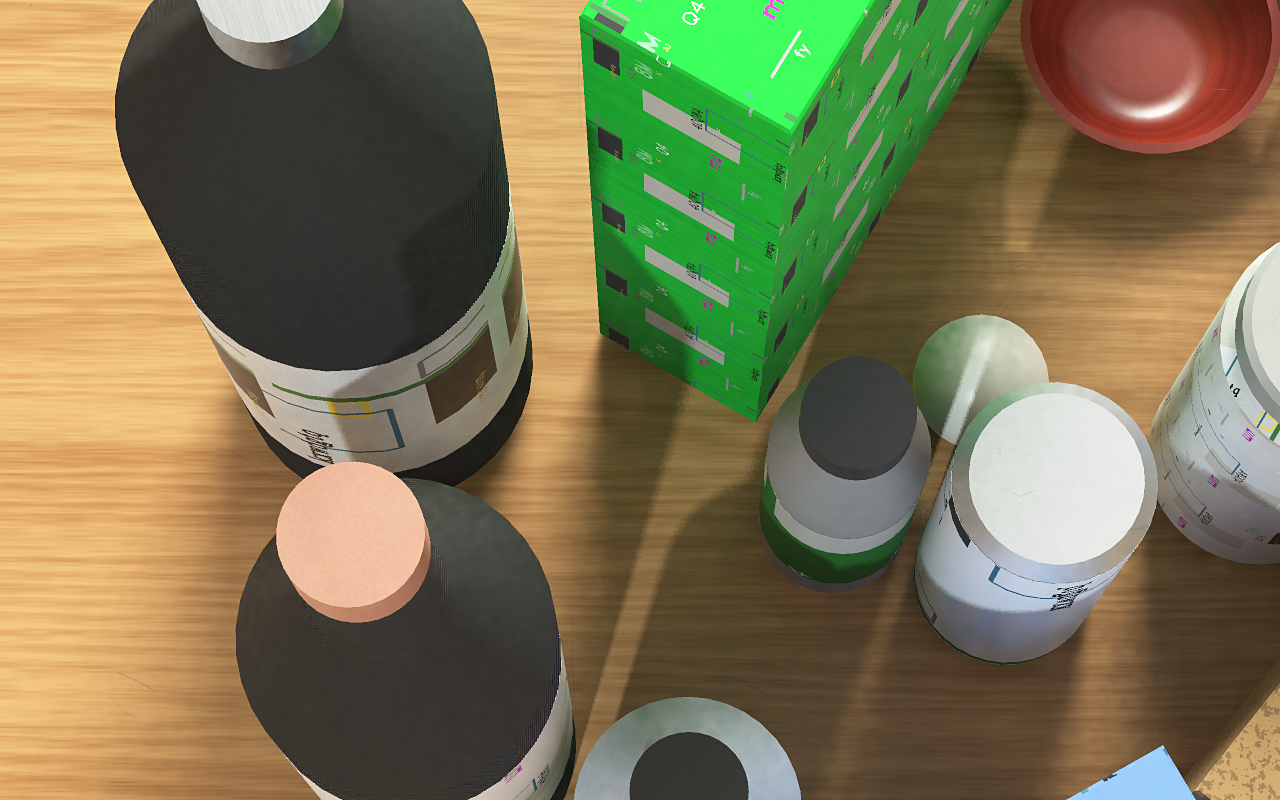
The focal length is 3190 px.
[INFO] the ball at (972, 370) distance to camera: 92 centimetres
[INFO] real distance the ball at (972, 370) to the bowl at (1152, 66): 13 centimetres
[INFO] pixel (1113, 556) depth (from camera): 81 centimetres
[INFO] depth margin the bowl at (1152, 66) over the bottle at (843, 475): 15 centimetres
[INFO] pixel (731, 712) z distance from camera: 84 centimetres
